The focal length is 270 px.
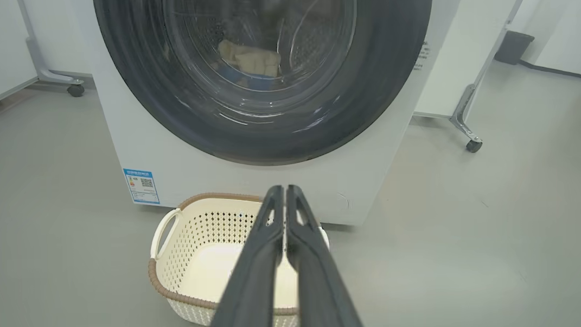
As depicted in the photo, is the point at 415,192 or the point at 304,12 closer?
the point at 304,12

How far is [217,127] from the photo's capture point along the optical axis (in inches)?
18.90

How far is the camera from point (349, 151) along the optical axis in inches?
21.38

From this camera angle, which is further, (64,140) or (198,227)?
(64,140)

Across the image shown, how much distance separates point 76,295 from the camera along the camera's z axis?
509mm

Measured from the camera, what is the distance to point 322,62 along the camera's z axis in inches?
18.17

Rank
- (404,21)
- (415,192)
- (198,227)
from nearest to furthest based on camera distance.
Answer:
(404,21) < (198,227) < (415,192)

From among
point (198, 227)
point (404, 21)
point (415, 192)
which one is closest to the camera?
point (404, 21)

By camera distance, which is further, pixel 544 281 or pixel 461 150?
pixel 461 150

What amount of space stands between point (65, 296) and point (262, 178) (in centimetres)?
45.2

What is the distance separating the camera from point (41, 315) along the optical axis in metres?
0.47

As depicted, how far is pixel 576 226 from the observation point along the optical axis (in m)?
0.83

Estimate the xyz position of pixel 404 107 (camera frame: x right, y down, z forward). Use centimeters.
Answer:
(20.6, -10.0, 47.9)

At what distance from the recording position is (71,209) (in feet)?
2.20

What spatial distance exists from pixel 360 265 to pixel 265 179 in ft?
0.99

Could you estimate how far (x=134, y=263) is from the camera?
579 mm

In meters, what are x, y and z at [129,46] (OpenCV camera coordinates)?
(-0.248, -0.180, 0.394)

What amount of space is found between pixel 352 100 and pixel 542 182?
41.70 inches

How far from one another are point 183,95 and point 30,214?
0.57m

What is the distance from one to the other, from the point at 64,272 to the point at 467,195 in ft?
3.71

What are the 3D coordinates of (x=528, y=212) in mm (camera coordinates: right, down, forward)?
(772, 160, 861)

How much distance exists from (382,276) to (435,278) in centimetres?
13.0

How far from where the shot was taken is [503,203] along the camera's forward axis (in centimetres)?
88.1
